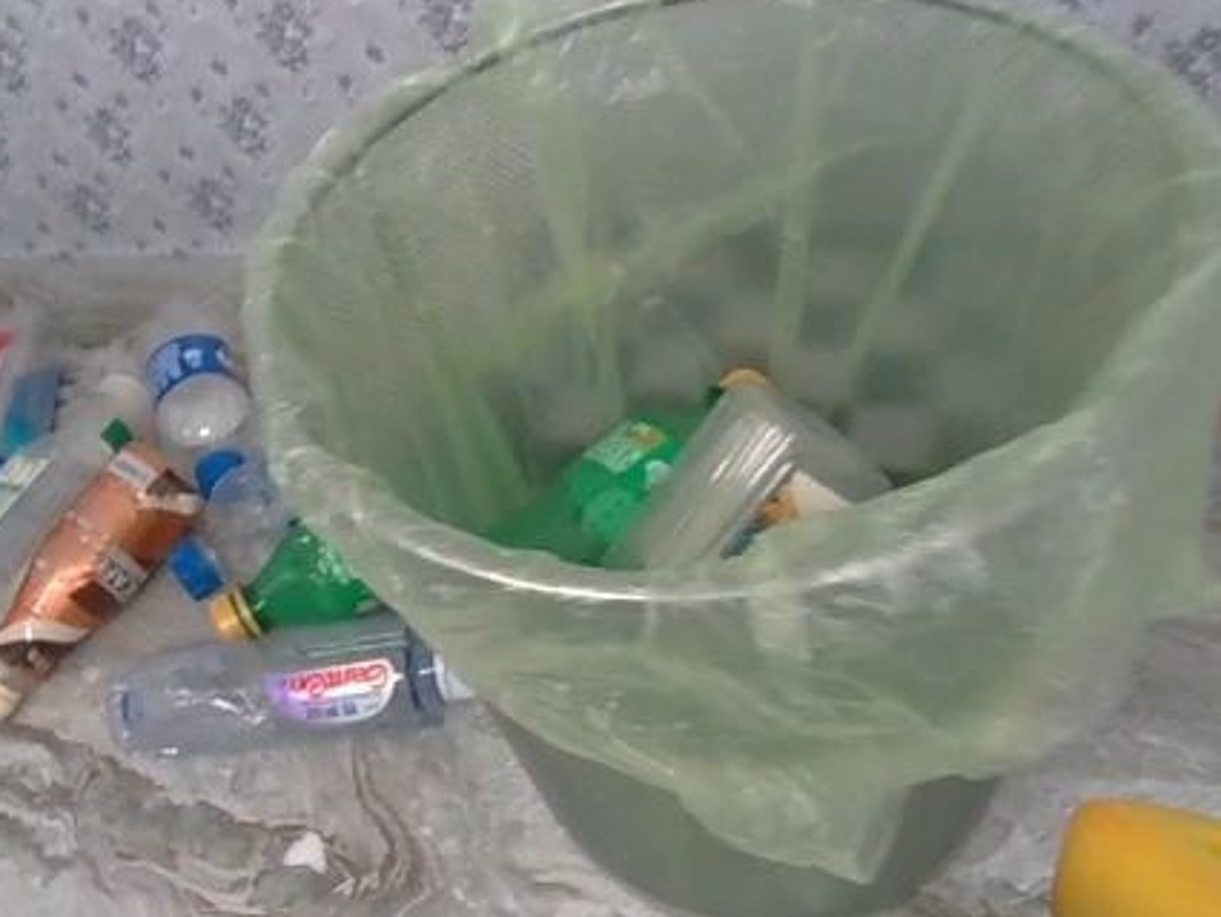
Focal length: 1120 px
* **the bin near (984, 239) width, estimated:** 0.245 m
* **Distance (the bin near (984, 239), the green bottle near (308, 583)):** 0.349 m
